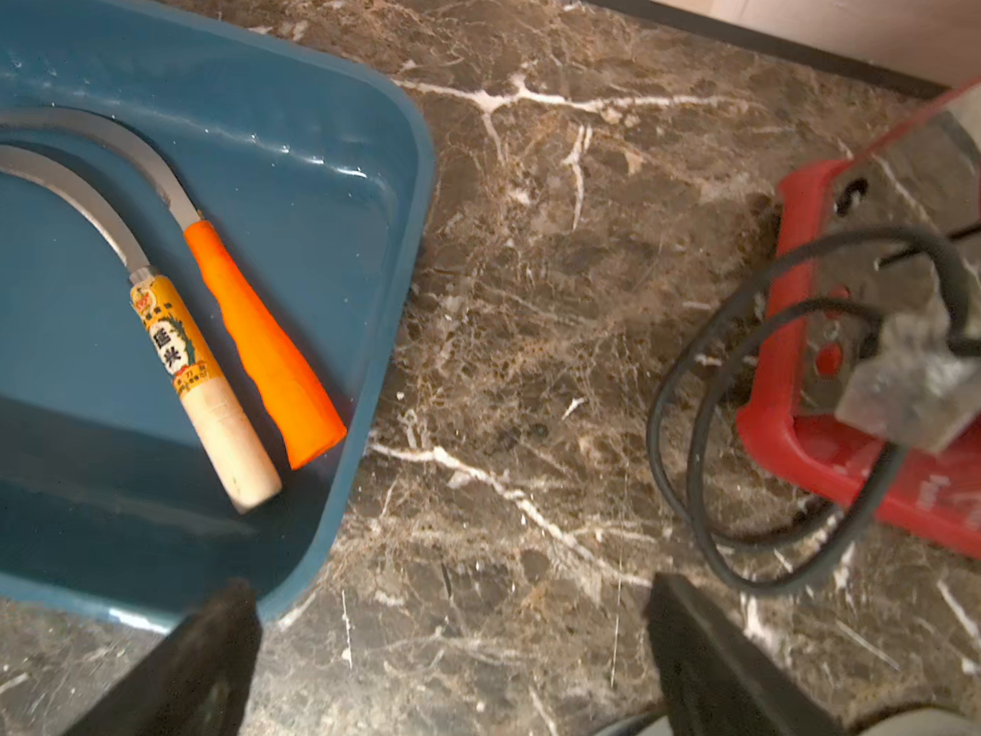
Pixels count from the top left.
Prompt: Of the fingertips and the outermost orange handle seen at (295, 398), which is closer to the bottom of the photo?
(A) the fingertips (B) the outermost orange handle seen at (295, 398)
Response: A

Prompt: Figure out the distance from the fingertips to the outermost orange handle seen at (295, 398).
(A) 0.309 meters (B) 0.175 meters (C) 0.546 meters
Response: B

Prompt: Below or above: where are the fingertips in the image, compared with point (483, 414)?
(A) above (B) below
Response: B

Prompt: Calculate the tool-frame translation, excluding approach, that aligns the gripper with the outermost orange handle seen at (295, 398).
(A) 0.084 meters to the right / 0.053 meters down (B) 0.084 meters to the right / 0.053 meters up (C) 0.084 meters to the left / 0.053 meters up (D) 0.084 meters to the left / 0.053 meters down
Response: D

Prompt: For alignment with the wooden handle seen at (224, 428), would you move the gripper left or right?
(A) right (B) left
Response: B

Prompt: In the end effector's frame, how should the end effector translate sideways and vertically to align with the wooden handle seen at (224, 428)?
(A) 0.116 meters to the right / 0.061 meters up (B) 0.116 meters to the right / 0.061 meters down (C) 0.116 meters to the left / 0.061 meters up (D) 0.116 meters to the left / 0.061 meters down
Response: D

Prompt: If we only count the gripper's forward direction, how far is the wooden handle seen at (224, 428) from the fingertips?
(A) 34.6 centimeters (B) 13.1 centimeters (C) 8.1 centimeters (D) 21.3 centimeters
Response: B

